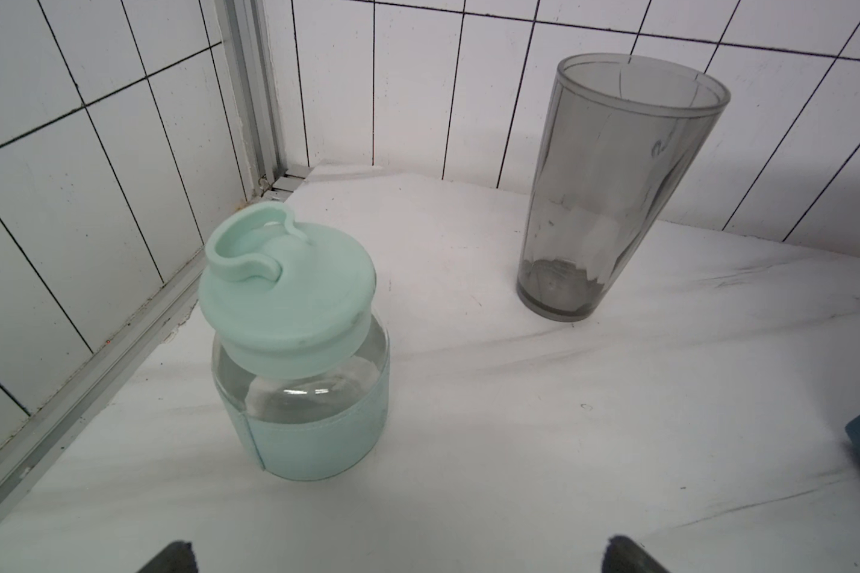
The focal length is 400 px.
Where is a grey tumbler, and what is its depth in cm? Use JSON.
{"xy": [632, 114], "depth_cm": 18.2}
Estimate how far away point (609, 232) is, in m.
0.224
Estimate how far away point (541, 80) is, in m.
0.344
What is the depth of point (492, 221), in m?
0.363
